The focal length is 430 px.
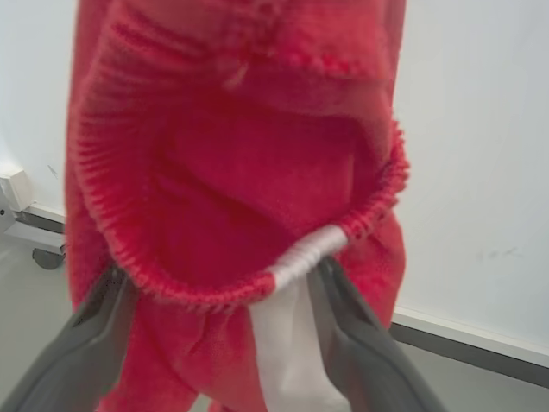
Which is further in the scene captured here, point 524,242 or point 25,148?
point 25,148

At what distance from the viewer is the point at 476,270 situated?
571 millimetres

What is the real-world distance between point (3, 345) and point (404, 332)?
65.8 centimetres

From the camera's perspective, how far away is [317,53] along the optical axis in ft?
0.267

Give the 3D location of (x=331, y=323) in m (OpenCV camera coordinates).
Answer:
(0.012, 0.025, 0.088)

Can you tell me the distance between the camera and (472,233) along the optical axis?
21.66 inches

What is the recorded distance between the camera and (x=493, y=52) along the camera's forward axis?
45.0cm

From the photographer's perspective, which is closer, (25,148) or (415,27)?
(415,27)

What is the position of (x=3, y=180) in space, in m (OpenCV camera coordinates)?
(-0.561, -0.052, 0.837)

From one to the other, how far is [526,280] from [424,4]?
35.3cm

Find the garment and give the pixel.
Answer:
[237, 174]

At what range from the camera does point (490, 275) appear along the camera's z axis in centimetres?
56.7

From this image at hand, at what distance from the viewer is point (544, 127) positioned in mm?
463

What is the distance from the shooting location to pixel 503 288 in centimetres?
56.7

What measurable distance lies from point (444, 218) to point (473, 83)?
6.62 inches

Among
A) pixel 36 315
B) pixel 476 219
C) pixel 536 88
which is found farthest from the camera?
pixel 36 315

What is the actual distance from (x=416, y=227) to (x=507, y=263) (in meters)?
0.116

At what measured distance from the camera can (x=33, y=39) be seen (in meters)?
0.690
